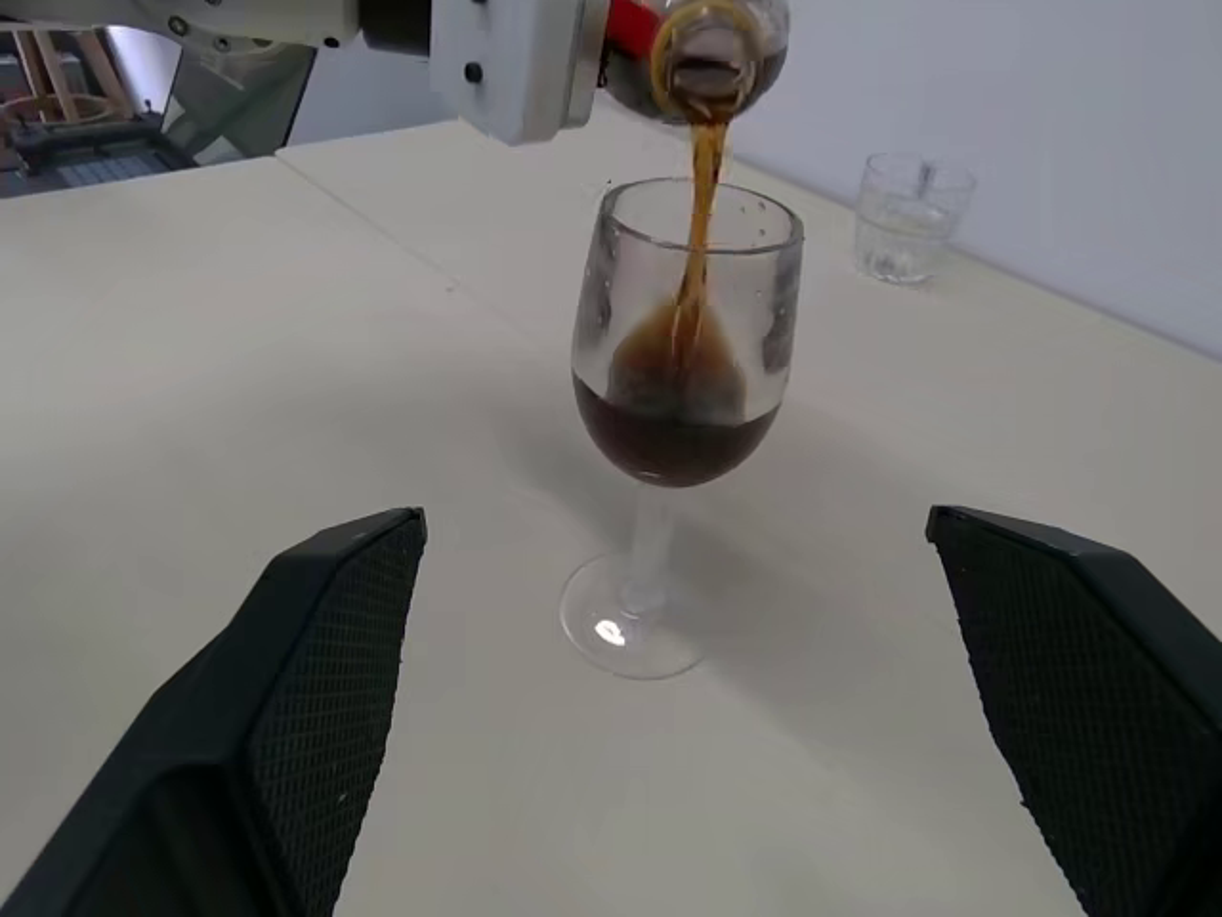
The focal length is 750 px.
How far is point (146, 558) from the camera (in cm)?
33.5
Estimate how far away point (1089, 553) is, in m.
0.075
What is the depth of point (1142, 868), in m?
0.064
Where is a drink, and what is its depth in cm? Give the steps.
Location: (678, 434)
Edge pixels: (586, 427), (755, 449)
Size in the image = √((755 − 586)² + (449 − 427)²) = 170 px
True size ≈ 5.4 cm
Depth = focal length × true size ÷ size in the image = 750 × 5.4 ÷ 170 = 23.8 cm
